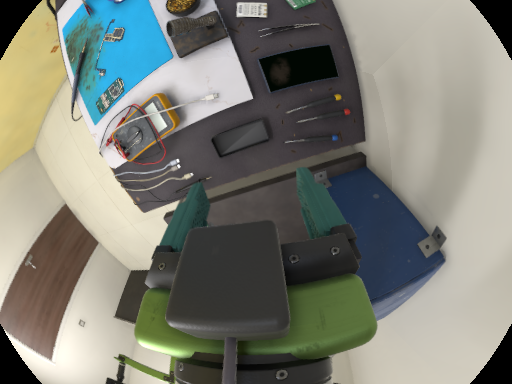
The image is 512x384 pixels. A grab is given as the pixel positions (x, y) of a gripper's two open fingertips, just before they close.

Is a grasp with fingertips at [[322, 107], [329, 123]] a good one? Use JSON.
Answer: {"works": true}

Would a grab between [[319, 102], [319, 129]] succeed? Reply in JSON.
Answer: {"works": false, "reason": "blocked"}

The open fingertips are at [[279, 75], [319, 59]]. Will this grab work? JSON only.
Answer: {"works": false, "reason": "too_narrow"}

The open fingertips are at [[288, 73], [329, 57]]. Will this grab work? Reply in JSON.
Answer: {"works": false, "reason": "too_narrow"}

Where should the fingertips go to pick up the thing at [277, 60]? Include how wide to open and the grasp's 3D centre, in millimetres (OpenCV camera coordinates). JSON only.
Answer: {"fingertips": [[292, 45], [307, 88]], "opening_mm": 90, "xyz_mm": [82, -230, 253]}

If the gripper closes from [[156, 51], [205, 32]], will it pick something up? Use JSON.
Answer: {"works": false, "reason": "slips"}

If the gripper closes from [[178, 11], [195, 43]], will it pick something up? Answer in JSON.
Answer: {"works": true}

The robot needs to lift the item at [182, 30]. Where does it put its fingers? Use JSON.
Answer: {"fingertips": [[171, 49], [184, 11]]}

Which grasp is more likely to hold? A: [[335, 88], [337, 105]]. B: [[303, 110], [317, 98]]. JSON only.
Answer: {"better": "A", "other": "finger_hits_object"}

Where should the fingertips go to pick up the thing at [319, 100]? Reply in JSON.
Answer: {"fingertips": [[311, 95], [315, 111]]}

